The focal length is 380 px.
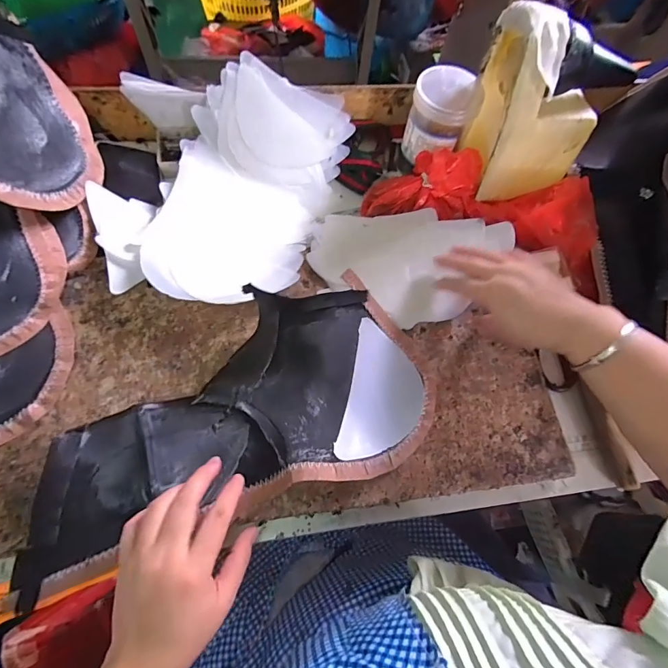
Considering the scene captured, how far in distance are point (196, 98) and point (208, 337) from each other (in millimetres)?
342

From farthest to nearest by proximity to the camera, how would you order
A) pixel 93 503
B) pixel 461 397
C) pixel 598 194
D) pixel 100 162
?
pixel 598 194
pixel 100 162
pixel 461 397
pixel 93 503

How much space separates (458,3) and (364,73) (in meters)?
0.453

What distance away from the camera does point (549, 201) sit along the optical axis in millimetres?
501

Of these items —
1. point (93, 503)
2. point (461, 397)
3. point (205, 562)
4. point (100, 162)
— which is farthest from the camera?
point (100, 162)

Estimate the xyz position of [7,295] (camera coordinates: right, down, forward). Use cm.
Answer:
(-32.5, -3.8, 38.1)

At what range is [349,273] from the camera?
413mm

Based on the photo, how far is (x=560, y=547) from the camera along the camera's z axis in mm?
700

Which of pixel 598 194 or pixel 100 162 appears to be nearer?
pixel 100 162

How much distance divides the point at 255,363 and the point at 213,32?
1.870 meters

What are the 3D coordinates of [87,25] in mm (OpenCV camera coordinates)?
(-859, -1075, 1335)

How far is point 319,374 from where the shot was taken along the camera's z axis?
1.250 ft

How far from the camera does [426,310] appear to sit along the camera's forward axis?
432 millimetres

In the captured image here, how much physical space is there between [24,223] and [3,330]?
110 mm

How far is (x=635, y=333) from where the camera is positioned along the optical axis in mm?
306

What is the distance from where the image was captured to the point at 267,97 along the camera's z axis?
1.683ft

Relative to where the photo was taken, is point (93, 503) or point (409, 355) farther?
point (409, 355)

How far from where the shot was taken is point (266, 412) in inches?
14.42

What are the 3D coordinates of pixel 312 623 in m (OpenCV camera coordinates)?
(-0.020, 0.272, 0.355)

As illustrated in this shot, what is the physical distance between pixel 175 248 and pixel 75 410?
0.195 metres

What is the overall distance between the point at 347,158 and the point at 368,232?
0.142m

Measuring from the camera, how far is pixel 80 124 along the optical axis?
0.451 meters

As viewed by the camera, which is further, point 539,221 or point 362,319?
point 539,221
